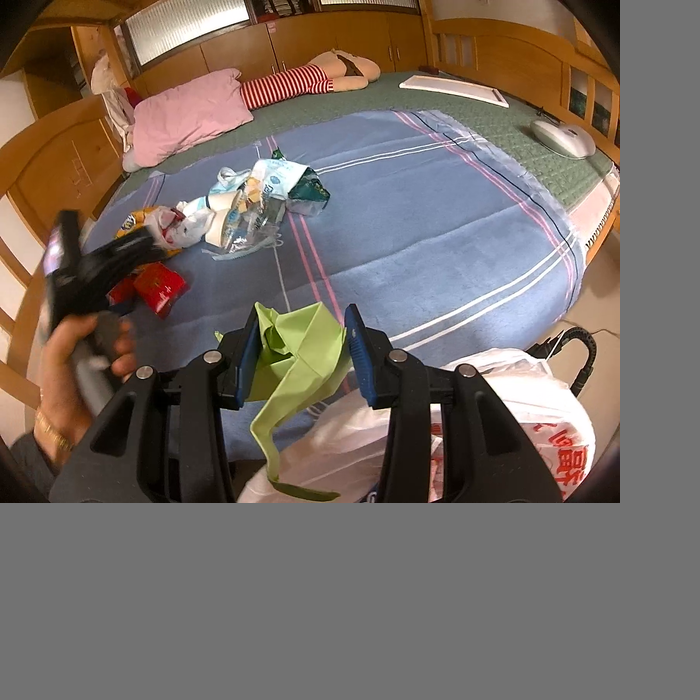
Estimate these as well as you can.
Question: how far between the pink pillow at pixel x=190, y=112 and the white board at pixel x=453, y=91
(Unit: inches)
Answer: 42.4

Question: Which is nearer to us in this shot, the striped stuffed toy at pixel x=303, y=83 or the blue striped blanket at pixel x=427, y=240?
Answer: blue striped blanket

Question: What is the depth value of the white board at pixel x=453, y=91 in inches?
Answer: 27.3

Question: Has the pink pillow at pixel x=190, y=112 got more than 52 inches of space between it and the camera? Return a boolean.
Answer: False

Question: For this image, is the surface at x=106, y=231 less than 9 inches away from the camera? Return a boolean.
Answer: False

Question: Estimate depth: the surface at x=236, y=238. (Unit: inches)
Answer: 12.0

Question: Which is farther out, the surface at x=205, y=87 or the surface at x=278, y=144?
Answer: surface at x=205, y=87

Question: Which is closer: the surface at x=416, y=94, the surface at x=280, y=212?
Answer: surface at x=280, y=212

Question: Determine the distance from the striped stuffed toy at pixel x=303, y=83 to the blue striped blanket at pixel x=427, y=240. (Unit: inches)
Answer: 38.0

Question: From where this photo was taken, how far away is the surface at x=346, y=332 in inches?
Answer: 4.4

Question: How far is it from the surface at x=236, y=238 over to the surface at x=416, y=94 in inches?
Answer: 33.8

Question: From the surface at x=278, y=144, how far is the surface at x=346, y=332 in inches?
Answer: 20.4

